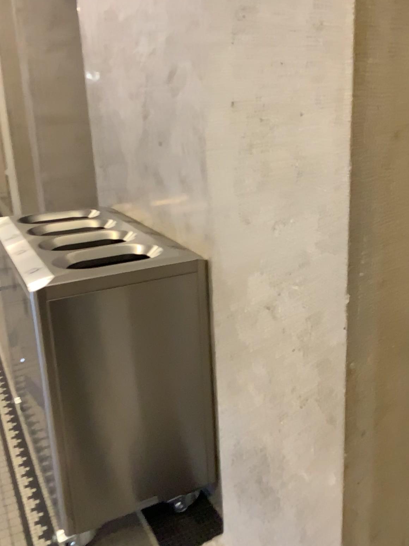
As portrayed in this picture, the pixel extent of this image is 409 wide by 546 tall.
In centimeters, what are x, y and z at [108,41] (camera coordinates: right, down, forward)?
(-42, -102, 245)

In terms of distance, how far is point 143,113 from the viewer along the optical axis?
2.20 meters

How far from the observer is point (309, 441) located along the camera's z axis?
3.78ft

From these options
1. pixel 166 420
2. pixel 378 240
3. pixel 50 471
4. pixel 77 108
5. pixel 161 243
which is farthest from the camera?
pixel 77 108

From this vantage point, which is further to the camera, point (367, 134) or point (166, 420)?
point (166, 420)

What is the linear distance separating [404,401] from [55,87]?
418cm

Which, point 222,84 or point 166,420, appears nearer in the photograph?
point 222,84

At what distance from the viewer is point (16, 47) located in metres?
4.49

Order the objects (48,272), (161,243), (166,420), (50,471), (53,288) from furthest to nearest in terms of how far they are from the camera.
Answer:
(50,471) → (161,243) → (166,420) → (48,272) → (53,288)

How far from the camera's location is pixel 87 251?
2.02m

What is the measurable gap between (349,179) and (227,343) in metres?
0.65

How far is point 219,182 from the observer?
4.27 ft

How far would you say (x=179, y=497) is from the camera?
2153 mm

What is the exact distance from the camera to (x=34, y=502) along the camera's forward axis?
227cm

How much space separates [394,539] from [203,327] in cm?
95

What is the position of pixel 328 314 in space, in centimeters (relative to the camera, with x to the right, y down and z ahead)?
(22, 8, 102)

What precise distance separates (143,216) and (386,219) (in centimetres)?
157

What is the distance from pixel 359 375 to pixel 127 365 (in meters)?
1.01

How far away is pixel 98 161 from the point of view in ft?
9.53

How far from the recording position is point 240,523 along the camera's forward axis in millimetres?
1562

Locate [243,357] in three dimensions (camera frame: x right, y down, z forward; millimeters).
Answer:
(95, 203, 1360)

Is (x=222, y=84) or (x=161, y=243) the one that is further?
(x=161, y=243)

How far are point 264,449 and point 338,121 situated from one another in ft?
2.66
